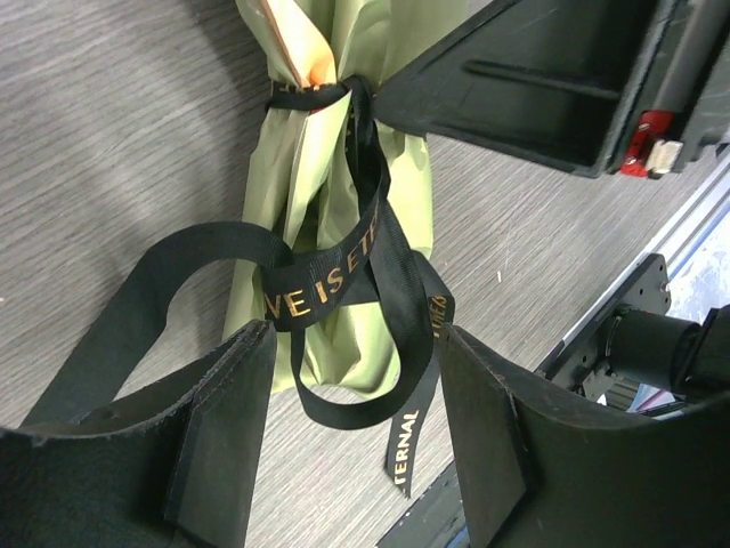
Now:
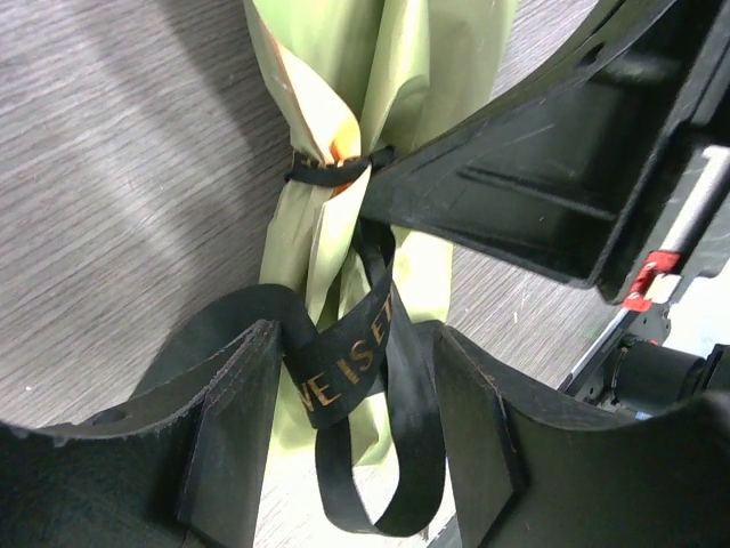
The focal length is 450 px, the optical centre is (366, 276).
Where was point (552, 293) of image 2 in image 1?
[539, 255]
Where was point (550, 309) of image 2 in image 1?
[537, 272]
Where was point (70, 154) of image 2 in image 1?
[40, 78]
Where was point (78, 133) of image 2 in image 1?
[48, 58]
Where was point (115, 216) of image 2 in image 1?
[85, 140]
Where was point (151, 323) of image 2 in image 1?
[121, 247]
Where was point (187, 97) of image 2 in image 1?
[155, 32]
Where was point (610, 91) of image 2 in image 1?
out of view
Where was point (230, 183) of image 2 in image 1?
[200, 117]
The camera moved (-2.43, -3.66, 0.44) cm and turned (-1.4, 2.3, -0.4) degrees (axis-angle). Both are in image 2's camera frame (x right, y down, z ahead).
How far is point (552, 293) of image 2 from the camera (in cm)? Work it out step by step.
In image 1: (539, 255)
Lens distortion: small
With the camera's turn undone = (539, 255) rotated by (1.4, -2.3, 0.4) degrees = (519, 245)
Shift in y = 245 - 293 = -48 px
Pixels from centre = 245 - 276 = -31 px
Depth = (focal length * move down - pixels from centre * move ahead) / shift = (450 * (-3.66) - (-31) * 0.44) / (-48) = (-1647 - (-13.64)) / (-48) = -1633.36 / (-48) = 34.0 cm
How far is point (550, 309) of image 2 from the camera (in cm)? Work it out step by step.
In image 1: (537, 272)
Lens distortion: small
With the camera's turn undone = (537, 272) rotated by (1.4, -2.3, 0.4) degrees = (517, 262)
Shift in y = 262 - 309 = -47 px
Pixels from centre = 262 - 276 = -14 px
Depth = (focal length * move down - pixels from centre * move ahead) / shift = (450 * (-3.66) - (-14) * 0.44) / (-47) = (-1647 - (-6.16)) / (-47) = -1640.84 / (-47) = 34.9 cm
